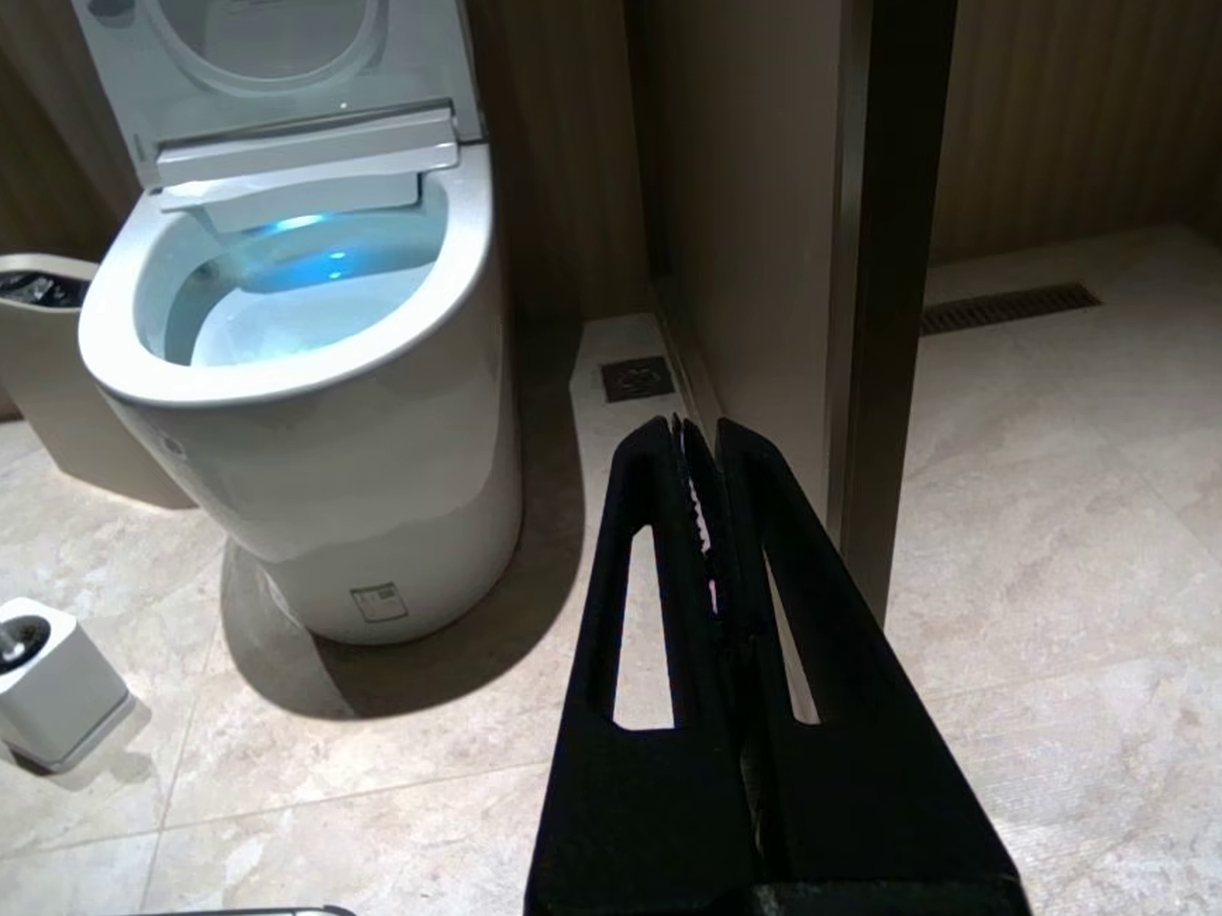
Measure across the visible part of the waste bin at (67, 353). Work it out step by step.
Physical size: about 39.1 cm
Endpoints: (4, 257), (168, 507)
Size in the image = sqrt((168 - 4)^2 + (507 - 257)^2) = 299 px
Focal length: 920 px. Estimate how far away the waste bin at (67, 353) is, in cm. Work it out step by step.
Distance from the camera = focal length * physical size / size in the image = 920 * 39.1 / 299 = 120.3 cm
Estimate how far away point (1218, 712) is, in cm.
81.9
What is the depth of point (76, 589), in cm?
112.7
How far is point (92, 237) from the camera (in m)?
1.293
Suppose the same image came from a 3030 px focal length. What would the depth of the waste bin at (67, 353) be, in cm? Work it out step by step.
Distance from the camera = focal length * physical size / size in the image = 3030 * 39.1 / 299 = 396.2 cm
